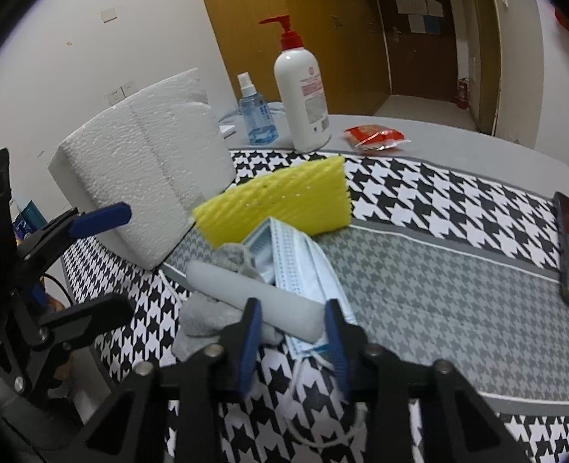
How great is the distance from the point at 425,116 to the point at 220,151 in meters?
2.84

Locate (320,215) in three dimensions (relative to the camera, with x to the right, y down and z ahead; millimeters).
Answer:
(27, -12, 178)

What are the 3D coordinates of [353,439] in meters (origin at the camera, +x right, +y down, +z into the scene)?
(0.036, 0.111, 0.088)

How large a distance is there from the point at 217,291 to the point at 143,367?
90 mm

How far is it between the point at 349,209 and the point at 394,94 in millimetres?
3860

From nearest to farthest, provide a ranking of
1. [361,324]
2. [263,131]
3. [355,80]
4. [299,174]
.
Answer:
[361,324] < [299,174] < [263,131] < [355,80]

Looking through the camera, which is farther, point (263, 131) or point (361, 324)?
point (263, 131)

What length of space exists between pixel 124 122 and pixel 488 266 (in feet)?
1.07

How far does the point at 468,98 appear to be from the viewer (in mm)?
2120

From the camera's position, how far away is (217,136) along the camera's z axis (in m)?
0.27

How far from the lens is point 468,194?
0.19 m

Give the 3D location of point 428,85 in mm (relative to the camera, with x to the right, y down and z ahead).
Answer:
(2057, -2159, 2528)

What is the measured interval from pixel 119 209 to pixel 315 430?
7.96 inches

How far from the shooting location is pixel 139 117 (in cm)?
17.4

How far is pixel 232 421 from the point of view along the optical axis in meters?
0.11

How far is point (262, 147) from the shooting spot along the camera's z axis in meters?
0.38

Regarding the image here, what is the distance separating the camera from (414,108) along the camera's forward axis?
242.6 cm

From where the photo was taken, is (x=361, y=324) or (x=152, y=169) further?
(x=152, y=169)

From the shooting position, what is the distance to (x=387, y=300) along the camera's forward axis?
144mm

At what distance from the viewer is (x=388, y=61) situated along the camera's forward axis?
8.586 ft

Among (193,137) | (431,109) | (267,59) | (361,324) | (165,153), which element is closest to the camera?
(361,324)

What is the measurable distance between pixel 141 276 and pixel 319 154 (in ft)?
0.89

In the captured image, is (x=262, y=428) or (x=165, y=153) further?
(x=165, y=153)
